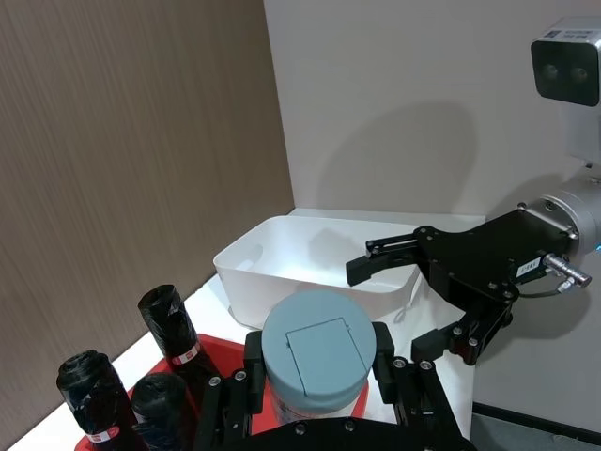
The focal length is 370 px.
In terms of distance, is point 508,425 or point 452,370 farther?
point 508,425

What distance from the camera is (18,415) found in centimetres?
45.0

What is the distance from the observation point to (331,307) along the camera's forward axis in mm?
169

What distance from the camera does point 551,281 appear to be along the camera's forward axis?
2.849 feet

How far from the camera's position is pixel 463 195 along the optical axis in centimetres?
86.0

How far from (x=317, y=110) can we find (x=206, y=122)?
313mm

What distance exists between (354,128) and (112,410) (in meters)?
0.76

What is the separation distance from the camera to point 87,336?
525 millimetres

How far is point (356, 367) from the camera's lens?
0.15 metres

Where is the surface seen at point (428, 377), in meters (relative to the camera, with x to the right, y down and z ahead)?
(0.051, 0.063, 0.148)

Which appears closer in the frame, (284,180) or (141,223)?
(141,223)

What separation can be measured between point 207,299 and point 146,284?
11.6cm

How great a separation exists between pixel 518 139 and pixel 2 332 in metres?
0.92

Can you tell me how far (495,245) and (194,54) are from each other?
0.63m

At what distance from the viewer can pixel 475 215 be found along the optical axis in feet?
2.85

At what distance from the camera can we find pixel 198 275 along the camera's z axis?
0.73m

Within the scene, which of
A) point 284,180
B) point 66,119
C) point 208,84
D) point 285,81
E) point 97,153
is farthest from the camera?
point 284,180

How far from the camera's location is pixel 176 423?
26.7 centimetres

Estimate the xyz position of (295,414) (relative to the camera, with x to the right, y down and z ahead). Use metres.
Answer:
(-0.003, 0.089, 0.168)

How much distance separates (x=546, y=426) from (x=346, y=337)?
4.215ft

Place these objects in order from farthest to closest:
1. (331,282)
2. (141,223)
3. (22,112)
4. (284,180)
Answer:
(284,180) → (331,282) → (141,223) → (22,112)

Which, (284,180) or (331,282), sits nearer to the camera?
(331,282)

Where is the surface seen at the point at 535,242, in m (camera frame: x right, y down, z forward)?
(0.163, 0.015, 0.256)
